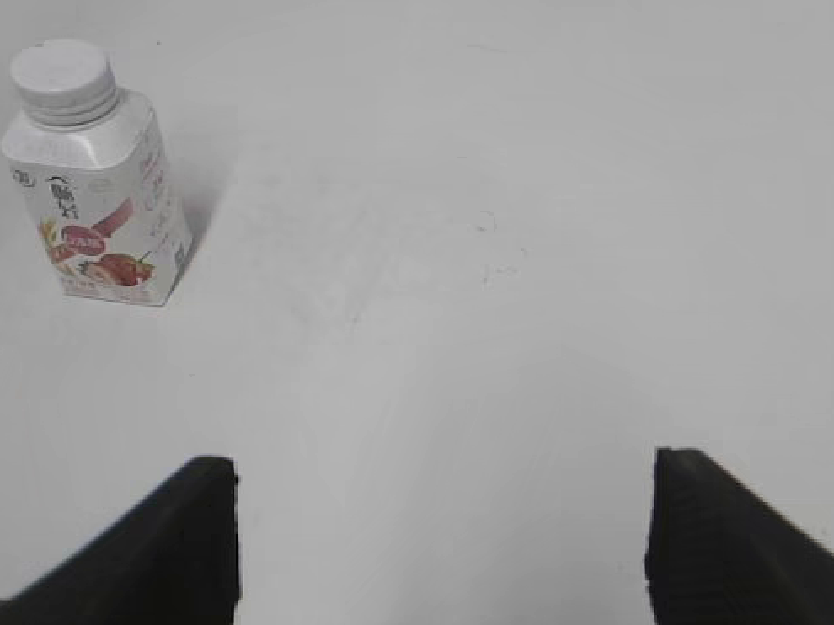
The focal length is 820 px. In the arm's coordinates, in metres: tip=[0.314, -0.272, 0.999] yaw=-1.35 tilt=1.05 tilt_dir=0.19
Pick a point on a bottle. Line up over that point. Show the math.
Bottle: at (96, 196)
Where the gripper would land: below the picture
Offset right in the picture ≈ -0.144 m
Offset up in the picture ≈ 0.225 m
Picture right, in the arm's axes = (cos(yaw), sin(yaw)) = (cos(-1.35), sin(-1.35)) = (0.219, -0.976)
Picture up, in the arm's axes = (-sin(yaw), cos(yaw)) = (0.976, 0.219)
Move = offset right × picture right + offset up × picture up = -0.144 × (0.219, -0.976) + 0.225 × (0.976, 0.219) = (0.188, 0.190) m
New position = tip + move = (0.314, -0.272) + (0.188, 0.190) = (0.502, -0.082) m
Distance to move = √(0.188² + 0.190²) = 0.267 m
Lined up to begin with (within 0.02 m)? 0.267 ≥ 0.02, so no
